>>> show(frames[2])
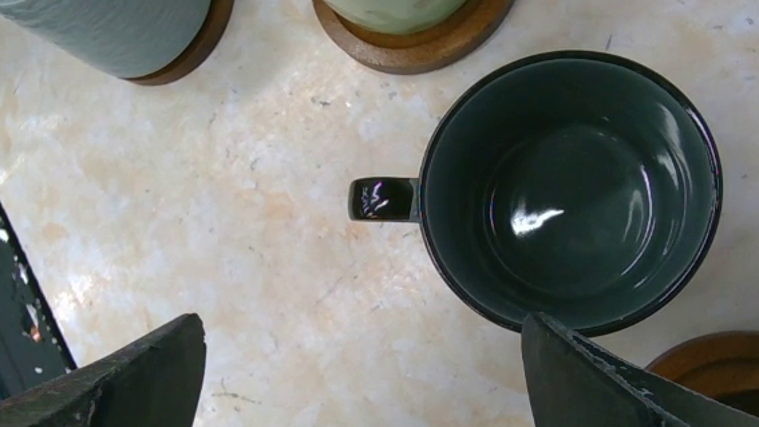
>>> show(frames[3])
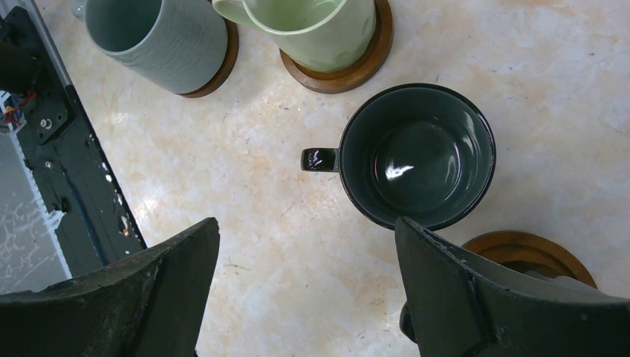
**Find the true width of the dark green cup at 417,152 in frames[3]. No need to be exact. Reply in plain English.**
To grasp the dark green cup at 417,152 in frames[3], the gripper must open about 0.09 meters.

